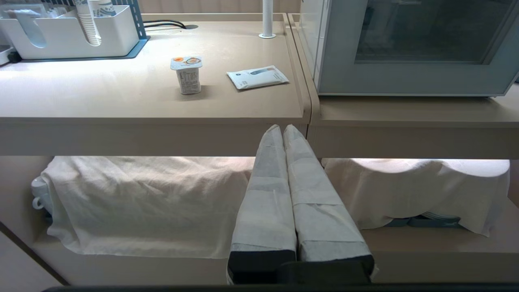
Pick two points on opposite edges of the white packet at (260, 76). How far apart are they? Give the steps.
Physical size ≈ 12.3 cm
Edge pixels: (232, 81), (283, 73)
Size in the image = √((283 - 232)² + (81 - 73)²) = 52 px
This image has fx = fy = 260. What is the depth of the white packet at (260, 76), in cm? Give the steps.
Distance from the camera = focal length × physical size / size in the image = 260 × 12.3 / 52 = 61.5 cm
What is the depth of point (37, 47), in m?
0.695
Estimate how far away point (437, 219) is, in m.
0.867
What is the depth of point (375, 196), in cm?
78.9
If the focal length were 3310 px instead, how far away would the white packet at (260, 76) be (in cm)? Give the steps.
Distance from the camera = focal length × physical size / size in the image = 3310 × 12.3 / 52 = 782.9 cm
